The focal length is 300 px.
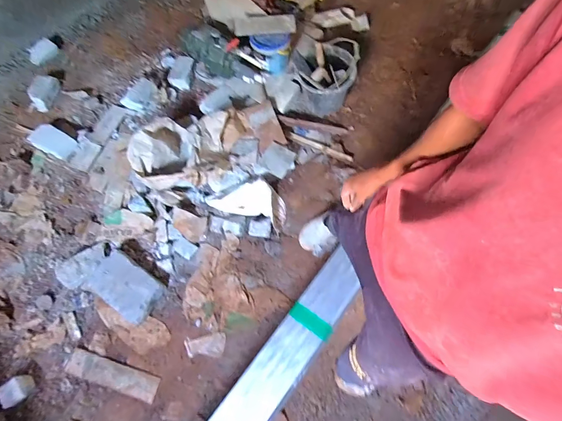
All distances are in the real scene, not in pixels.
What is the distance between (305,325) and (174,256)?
71.2cm

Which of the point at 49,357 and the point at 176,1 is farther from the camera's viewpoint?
the point at 176,1

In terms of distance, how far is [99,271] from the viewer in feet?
4.244

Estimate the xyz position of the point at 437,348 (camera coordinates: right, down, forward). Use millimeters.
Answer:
(212, 188, 403)

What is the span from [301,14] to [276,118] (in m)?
0.576

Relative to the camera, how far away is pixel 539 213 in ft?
0.650

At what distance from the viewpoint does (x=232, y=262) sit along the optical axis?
1.399 meters

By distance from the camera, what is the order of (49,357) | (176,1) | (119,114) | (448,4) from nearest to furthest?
(49,357) → (119,114) → (448,4) → (176,1)

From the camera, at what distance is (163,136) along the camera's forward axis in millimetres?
1439

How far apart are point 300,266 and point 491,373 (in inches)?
43.02

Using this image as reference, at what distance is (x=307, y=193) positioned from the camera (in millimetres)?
1513

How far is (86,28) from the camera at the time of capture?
1.955 meters

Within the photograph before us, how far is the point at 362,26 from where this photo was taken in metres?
1.862

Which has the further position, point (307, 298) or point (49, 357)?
point (49, 357)

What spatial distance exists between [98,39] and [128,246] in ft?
4.482

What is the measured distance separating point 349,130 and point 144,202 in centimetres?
111.2

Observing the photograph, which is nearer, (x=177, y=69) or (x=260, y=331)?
(x=260, y=331)

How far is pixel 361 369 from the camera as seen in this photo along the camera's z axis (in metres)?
0.708

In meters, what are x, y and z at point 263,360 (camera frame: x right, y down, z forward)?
(-0.062, 0.536, 1.055)

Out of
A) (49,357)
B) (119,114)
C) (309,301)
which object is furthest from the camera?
(119,114)

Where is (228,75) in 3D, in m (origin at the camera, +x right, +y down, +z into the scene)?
(-0.292, -0.744, 1.635)

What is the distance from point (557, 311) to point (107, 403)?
150.2 cm

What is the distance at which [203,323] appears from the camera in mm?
1339
